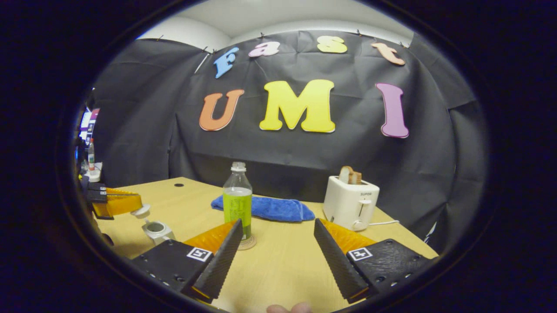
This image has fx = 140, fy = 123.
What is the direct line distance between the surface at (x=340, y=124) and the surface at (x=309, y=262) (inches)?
Looks like 22.0 inches.
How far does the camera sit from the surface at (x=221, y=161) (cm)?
Depth: 70.3 centimeters.
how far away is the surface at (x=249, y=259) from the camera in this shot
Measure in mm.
Roughly 211 millimeters from the viewpoint.
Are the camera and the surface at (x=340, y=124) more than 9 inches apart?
yes
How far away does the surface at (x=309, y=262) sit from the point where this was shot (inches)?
I'd say 8.3 inches.
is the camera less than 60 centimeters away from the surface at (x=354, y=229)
yes
